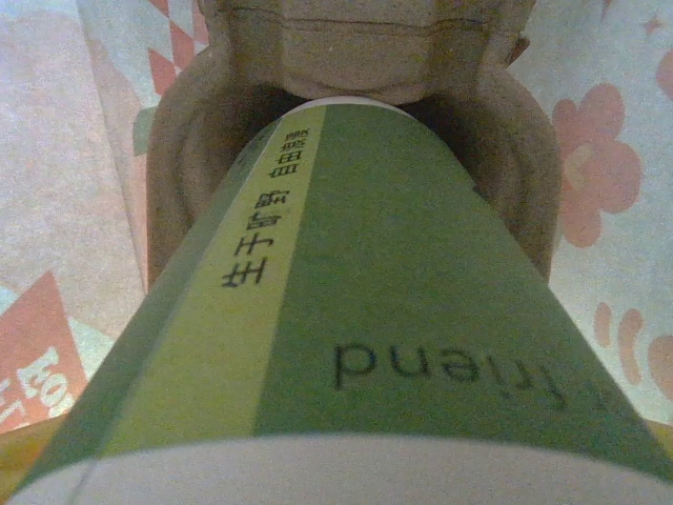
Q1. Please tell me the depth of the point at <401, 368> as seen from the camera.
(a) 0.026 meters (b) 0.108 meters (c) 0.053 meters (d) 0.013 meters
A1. c

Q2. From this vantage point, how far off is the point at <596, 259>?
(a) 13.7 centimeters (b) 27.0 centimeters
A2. a

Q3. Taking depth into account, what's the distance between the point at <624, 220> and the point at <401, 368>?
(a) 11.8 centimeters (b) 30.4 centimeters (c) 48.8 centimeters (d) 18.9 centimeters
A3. a

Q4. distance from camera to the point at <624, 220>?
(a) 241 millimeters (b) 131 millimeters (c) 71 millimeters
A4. b

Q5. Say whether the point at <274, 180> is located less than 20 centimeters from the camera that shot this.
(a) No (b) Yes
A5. b

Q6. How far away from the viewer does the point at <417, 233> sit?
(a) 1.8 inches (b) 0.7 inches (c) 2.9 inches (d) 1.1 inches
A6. c

